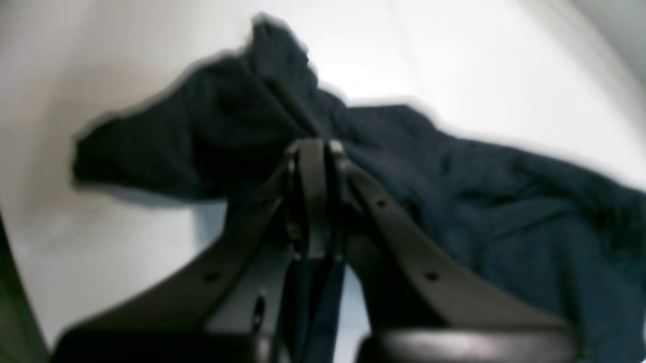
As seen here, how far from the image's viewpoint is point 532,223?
0.905ft

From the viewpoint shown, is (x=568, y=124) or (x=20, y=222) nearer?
(x=20, y=222)

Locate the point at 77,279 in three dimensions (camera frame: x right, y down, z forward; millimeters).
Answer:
(-172, 68, 191)

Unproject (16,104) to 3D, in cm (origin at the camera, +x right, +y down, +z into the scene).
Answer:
(-25.6, -6.5, 22.6)

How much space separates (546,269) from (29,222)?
439 mm

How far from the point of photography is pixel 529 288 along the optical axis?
25.4cm

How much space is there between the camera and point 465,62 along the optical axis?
0.35 m

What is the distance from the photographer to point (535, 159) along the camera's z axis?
0.30 meters

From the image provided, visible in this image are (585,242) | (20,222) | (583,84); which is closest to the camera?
(20,222)

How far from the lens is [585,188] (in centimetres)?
29.5

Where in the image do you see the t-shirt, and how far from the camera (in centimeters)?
(505,216), 27.2 centimeters

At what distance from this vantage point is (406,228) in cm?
7.2

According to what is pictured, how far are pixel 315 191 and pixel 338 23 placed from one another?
299 millimetres

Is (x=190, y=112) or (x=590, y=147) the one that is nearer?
(x=190, y=112)

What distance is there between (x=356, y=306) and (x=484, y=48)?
37.0 centimetres

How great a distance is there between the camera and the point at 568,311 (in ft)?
0.83

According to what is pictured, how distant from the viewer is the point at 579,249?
0.912ft

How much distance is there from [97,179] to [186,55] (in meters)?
0.14
